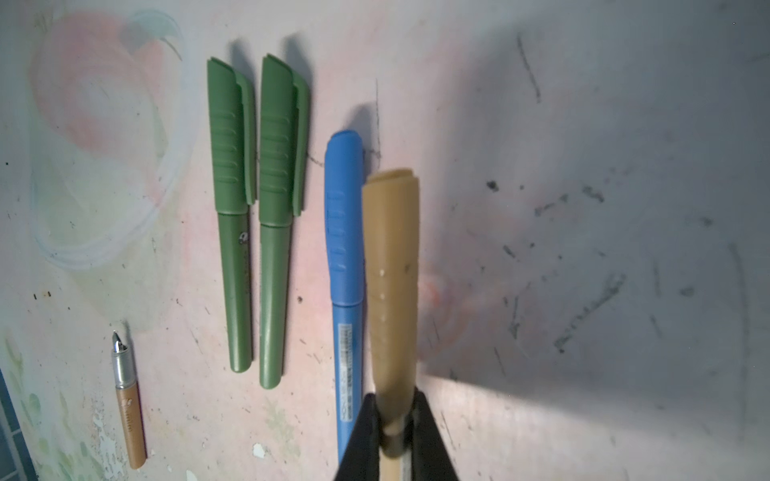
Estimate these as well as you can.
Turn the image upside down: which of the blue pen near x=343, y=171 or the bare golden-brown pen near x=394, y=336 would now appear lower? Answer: the blue pen
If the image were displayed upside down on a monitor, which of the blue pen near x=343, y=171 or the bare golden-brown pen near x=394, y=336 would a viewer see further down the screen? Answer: the blue pen
